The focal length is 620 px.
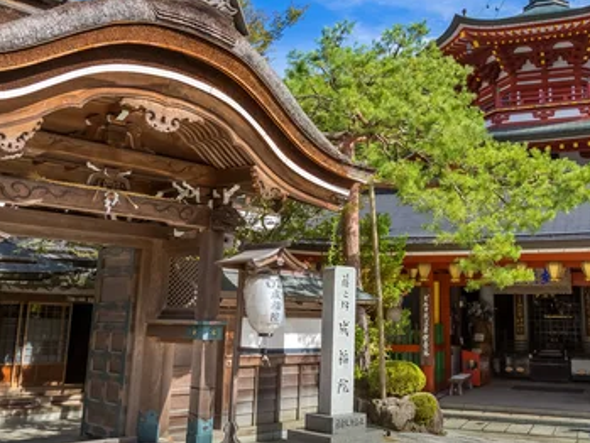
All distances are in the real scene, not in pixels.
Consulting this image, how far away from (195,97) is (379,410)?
650 cm

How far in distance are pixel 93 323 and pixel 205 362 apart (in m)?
2.37

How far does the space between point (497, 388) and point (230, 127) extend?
13616 mm

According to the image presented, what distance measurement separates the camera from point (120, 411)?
8570mm

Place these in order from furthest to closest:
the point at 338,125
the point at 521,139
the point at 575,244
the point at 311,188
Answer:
the point at 521,139
the point at 575,244
the point at 338,125
the point at 311,188

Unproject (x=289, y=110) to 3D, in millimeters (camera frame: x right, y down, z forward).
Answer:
(-53, -1296, 7241)

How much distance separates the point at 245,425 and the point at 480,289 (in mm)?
12376

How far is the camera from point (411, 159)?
1189cm

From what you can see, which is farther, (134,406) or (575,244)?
(575,244)

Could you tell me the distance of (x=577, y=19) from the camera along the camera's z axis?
18.7 meters

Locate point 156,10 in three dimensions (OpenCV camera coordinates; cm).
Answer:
(-135, -207, 614)

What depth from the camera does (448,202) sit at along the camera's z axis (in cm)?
1007

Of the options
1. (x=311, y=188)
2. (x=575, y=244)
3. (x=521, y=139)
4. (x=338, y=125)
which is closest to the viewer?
(x=311, y=188)

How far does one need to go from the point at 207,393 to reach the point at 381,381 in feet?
12.4

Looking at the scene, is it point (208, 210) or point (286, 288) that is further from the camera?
point (286, 288)

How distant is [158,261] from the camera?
881 centimetres

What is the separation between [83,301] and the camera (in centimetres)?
1520

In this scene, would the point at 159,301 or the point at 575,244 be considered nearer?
the point at 159,301

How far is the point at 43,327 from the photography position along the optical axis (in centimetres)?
1515

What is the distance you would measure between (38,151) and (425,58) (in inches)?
270

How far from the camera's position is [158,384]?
28.2 ft

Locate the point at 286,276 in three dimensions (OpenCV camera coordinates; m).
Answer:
(-0.13, 0.99, 11.50)

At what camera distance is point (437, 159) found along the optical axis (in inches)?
408
